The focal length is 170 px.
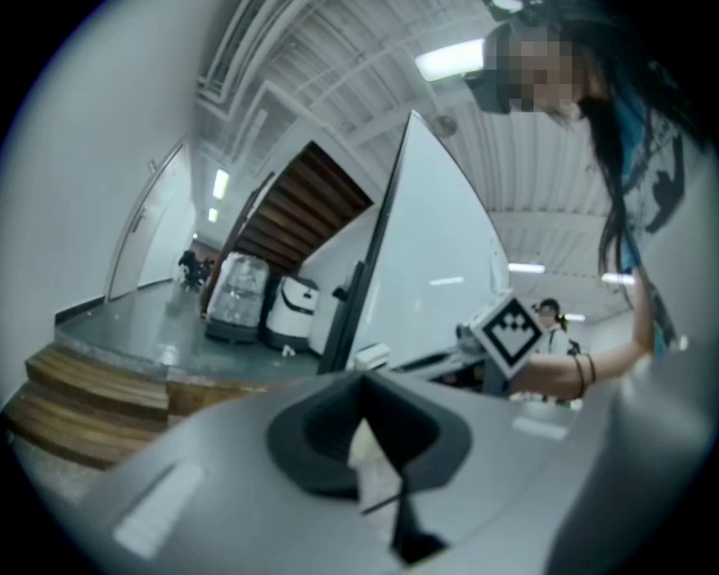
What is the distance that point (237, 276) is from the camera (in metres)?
1.847

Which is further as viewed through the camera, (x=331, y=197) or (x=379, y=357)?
(x=331, y=197)

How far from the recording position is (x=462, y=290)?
505 mm

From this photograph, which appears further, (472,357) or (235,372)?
(235,372)

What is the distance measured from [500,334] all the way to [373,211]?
2.540m

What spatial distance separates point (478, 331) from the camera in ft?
0.484

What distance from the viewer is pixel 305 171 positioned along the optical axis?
6.117 feet

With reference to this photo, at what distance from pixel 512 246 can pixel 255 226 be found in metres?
4.278

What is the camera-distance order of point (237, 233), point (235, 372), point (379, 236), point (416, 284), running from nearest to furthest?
1. point (379, 236)
2. point (416, 284)
3. point (235, 372)
4. point (237, 233)

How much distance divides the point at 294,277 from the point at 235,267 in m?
0.822

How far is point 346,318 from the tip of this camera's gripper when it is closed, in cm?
15.5

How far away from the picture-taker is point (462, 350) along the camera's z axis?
0.185 m

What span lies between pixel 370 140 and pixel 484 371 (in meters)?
2.193

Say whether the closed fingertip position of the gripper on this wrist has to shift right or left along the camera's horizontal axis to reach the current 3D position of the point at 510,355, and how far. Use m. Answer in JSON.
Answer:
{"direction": "right", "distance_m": 0.141}

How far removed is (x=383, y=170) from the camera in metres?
1.866

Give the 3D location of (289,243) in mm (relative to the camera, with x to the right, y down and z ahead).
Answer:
(-1250, -758, 2722)

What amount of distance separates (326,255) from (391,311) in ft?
8.606

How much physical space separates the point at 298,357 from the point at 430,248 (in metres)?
2.199

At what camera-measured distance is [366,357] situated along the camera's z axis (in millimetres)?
236

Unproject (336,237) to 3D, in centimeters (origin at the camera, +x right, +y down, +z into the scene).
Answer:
(-43.4, -83.7, 276.1)

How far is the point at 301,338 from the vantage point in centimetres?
228.6

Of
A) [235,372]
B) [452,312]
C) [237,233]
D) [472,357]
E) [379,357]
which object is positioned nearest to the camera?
[472,357]

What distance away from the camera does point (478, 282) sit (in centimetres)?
59.2

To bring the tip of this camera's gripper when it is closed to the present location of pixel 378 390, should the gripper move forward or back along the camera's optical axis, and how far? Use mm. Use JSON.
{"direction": "back", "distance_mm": 30}

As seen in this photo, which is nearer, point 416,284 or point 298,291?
point 416,284

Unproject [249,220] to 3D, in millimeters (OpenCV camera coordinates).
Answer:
(-1663, -989, 2151)

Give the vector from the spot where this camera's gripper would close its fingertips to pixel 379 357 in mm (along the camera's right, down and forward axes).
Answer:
(17, 52, 133)
